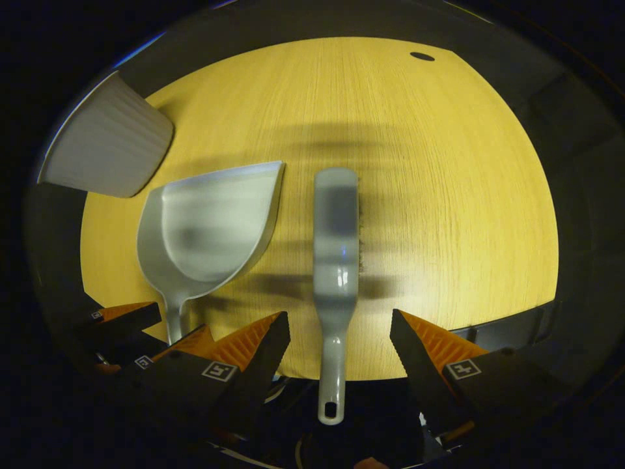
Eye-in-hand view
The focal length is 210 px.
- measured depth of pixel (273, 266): 8.3 in
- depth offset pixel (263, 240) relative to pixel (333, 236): 1.6 in
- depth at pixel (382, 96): 8.4 in
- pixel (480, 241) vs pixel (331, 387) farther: pixel (480, 241)
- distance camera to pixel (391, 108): 8.2 in
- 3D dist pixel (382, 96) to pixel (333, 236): 9.3 in
